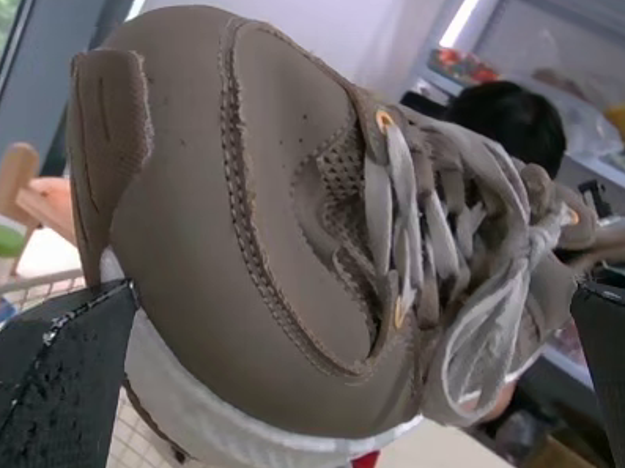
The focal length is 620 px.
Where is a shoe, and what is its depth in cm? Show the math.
Location: (331, 249)
Opposite edges: (185, 450), (370, 94)
Size in the image = √((370 − 185)² + (450 − 94)²) = 401 px
Real size ≈ 9.3 cm
Distance = focal length × real size ÷ size in the image = 620 × 9.3 ÷ 401 = 14.4 cm
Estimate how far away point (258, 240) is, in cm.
11.5
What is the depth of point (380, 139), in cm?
14.7
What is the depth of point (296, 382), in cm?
11.7
